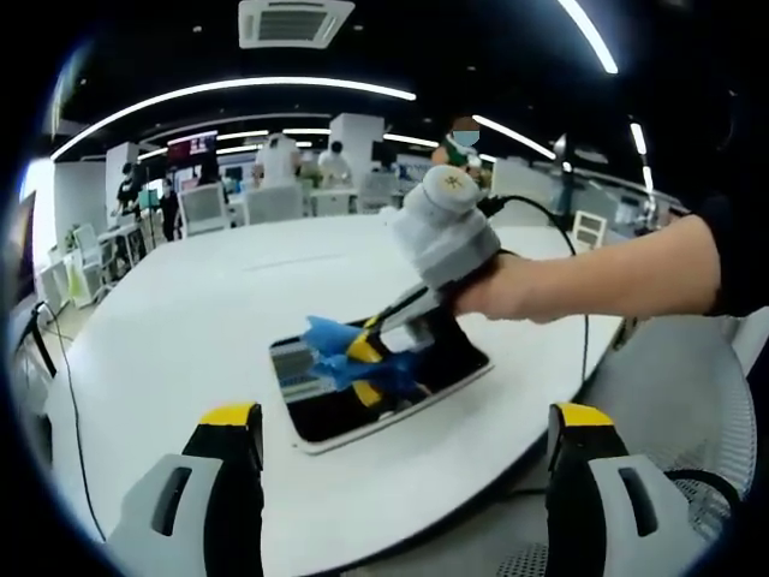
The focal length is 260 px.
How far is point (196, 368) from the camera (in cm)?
23.1
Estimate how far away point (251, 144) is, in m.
4.51
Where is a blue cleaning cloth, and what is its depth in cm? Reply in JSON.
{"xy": [329, 337], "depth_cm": 26.7}
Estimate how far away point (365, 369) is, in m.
0.26
